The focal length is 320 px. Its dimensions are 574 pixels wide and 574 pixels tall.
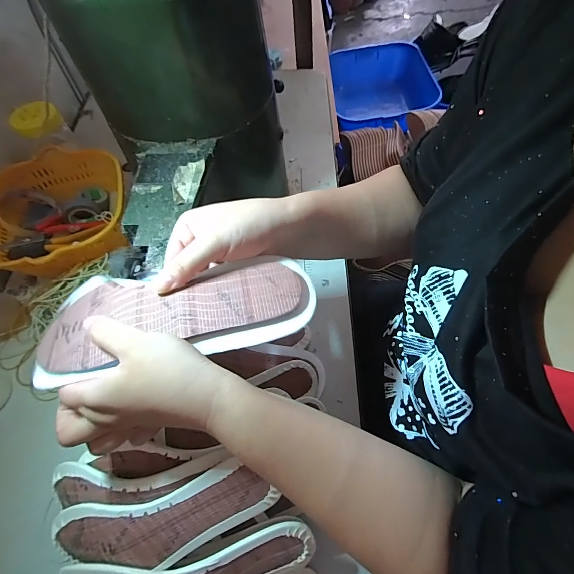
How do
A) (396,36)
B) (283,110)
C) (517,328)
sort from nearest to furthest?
(517,328) < (283,110) < (396,36)

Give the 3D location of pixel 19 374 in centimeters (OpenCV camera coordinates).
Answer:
(-34.8, 11.7, 44.3)

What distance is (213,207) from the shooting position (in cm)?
28.7

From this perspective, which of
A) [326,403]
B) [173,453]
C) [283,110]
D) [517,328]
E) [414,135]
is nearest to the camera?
[517,328]

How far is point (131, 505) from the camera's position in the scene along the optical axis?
27.1cm

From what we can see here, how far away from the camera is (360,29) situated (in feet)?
6.945

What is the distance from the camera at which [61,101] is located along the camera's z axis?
2.322ft

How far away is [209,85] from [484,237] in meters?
0.295

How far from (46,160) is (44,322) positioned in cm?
26.4

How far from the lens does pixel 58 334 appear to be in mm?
283

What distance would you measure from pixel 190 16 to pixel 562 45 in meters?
0.277

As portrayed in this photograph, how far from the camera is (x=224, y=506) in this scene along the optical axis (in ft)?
0.875

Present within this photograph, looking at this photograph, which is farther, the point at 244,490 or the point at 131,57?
the point at 131,57

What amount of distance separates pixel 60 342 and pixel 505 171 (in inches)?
13.82

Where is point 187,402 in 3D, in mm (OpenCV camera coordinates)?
(-64, 76, 212)

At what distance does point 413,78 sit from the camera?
171.8 cm

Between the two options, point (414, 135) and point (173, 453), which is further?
point (414, 135)

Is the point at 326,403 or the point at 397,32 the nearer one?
the point at 326,403

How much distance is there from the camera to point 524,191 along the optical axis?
191mm

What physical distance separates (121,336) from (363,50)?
200.6 cm

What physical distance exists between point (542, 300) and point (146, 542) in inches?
13.69

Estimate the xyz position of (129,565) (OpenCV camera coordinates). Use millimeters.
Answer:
(-128, 230, 267)

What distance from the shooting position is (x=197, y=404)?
0.213m
